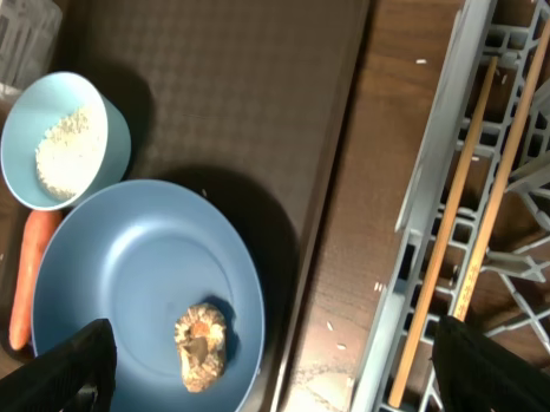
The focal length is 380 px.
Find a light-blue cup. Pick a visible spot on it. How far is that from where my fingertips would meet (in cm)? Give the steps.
Where the fingertips would meet: at (276, 351), depth ≈ 9.5 cm
Light-blue cup: at (61, 92), depth ≈ 34.3 cm
Ahead = object depth - fingertip depth = 34.3 - 9.5 = 24.8 cm
Right of the fingertips ≈ -19.4 cm
Down from the fingertips ≈ -14.1 cm
Straight-line distance = √(ahead² + right² + down²) = √(24.8² + (-19.4)² + (-14.1)²) = 34.5 cm
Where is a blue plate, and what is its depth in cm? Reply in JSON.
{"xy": [148, 255], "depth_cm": 33.2}
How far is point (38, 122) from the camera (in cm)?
35.7
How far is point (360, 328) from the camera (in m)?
0.281
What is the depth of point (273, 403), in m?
0.286
